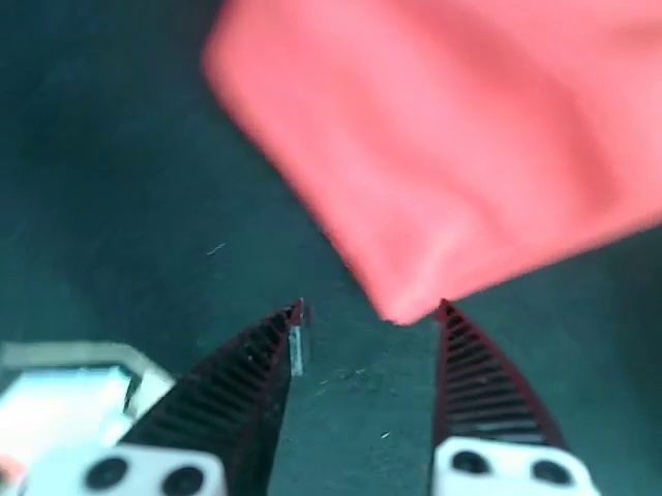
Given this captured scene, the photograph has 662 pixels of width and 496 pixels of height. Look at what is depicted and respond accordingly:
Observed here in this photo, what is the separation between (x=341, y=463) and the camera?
0.771 ft

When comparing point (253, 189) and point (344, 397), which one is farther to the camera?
point (344, 397)

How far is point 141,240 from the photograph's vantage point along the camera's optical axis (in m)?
0.180

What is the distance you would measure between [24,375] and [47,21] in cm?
16.2

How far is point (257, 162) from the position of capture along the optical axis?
0.527 feet

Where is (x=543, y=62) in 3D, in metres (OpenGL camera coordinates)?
(0.064, 0.053, -0.139)

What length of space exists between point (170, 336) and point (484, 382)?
0.481 feet

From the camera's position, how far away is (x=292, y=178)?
16.2 cm

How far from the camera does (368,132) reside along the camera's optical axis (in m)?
0.153

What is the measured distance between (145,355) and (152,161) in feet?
0.307

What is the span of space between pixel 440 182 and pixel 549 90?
0.138ft

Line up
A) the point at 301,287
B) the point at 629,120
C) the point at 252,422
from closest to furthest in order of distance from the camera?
1. the point at 252,422
2. the point at 629,120
3. the point at 301,287

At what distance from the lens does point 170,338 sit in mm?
203

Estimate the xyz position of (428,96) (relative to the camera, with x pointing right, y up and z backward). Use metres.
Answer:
(0.032, 0.045, -0.146)

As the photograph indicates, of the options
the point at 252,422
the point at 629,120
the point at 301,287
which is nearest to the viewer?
the point at 252,422

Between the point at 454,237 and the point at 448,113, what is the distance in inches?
1.76

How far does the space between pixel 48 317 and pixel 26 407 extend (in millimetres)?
63

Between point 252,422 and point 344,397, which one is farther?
point 344,397

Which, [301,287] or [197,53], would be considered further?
[301,287]

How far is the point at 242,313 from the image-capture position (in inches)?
7.62

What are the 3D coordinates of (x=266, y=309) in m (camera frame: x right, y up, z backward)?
(-0.024, -0.028, -0.191)

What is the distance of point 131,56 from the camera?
0.484 ft

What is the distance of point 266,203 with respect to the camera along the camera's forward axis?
16.8cm
